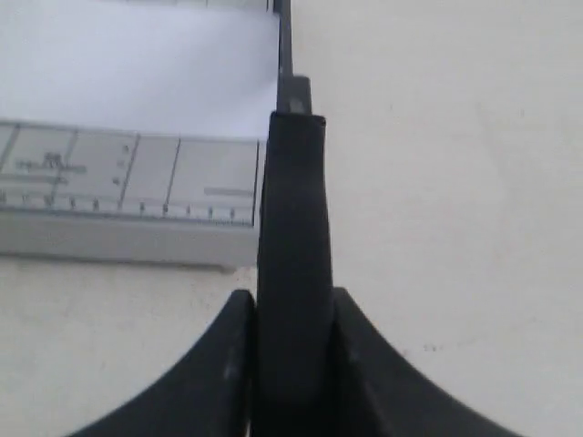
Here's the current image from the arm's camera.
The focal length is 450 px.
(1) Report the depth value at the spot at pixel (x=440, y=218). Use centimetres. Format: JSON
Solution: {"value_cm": 25.7}
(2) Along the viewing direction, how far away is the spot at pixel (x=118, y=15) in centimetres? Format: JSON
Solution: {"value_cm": 26.9}
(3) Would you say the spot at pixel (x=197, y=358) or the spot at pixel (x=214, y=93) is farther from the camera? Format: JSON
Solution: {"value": "spot at pixel (x=214, y=93)"}
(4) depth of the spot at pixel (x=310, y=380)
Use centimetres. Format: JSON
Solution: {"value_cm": 7.8}
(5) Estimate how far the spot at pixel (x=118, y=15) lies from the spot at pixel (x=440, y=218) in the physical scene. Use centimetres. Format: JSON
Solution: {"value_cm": 22.3}
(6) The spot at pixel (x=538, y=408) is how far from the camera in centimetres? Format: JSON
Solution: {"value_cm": 20.2}
